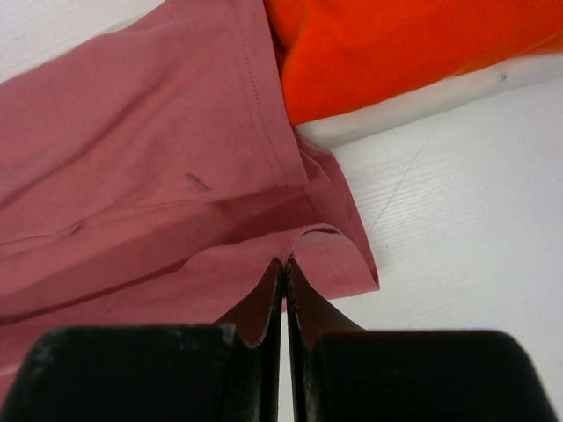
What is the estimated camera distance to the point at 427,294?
26.2cm

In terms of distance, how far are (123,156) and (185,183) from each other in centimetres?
4.1

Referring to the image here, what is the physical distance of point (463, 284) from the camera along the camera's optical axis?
0.844ft

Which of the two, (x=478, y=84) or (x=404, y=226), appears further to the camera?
(x=404, y=226)

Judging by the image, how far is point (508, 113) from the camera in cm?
21.7

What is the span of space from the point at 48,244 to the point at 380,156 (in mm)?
255

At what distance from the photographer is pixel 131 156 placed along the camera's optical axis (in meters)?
0.215

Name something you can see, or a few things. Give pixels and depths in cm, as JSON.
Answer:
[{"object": "orange t-shirt", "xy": [396, 44], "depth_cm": 15.6}, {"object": "rose-red t-shirt", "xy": [141, 159], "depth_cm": 21.5}]

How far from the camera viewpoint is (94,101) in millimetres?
206

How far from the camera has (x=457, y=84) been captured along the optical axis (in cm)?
18.7

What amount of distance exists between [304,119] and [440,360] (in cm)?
16.3

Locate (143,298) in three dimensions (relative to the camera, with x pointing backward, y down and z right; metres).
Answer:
(-0.268, 0.064, -0.113)

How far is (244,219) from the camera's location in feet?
0.817

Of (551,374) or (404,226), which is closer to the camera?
(404,226)

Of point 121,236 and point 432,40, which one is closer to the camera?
point 432,40

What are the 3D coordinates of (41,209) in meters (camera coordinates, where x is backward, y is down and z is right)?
(-0.245, -0.005, -0.177)

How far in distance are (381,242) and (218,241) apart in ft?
0.390

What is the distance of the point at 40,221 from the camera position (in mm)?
248
